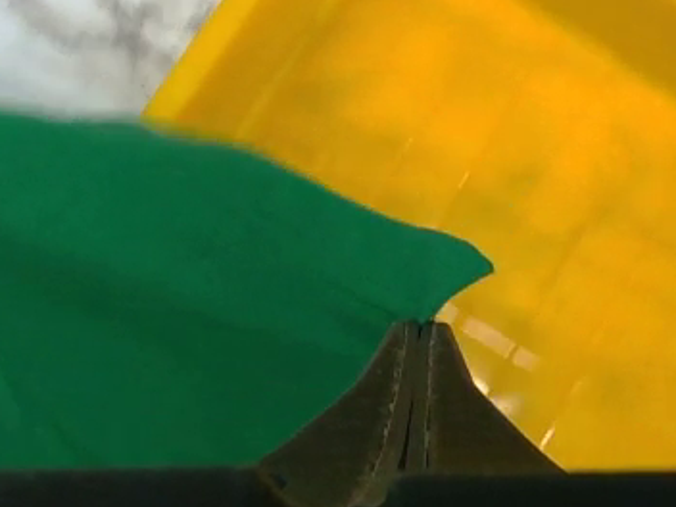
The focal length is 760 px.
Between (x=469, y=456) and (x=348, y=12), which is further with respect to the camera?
(x=348, y=12)

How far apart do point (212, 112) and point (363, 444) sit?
0.207 meters

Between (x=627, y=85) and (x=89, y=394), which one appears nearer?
(x=89, y=394)

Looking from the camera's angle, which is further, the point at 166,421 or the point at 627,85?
the point at 627,85

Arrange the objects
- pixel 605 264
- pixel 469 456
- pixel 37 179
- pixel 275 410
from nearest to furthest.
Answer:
pixel 469 456 → pixel 275 410 → pixel 37 179 → pixel 605 264

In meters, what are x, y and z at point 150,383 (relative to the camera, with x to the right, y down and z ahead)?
(-0.062, 0.044, 0.267)

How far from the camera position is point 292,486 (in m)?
0.075

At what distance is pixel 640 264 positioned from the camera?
0.307 m

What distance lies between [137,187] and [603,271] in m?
0.186

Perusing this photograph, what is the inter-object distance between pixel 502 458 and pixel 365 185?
23.5cm

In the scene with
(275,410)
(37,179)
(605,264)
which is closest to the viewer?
(275,410)

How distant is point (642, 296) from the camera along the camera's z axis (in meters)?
0.305

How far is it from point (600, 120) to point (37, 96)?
0.231 meters

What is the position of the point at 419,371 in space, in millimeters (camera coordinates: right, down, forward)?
(13, 18, 115)

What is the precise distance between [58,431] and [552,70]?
0.236m

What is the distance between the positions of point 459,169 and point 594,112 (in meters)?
0.065

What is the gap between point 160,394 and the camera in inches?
10.48

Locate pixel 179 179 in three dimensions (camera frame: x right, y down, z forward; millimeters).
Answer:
(-55, -26, 279)

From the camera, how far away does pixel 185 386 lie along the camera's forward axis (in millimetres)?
265

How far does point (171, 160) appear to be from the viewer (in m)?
0.281

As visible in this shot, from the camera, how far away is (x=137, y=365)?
269 mm

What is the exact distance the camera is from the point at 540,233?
1.012ft

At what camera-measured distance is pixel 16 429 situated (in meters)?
0.274
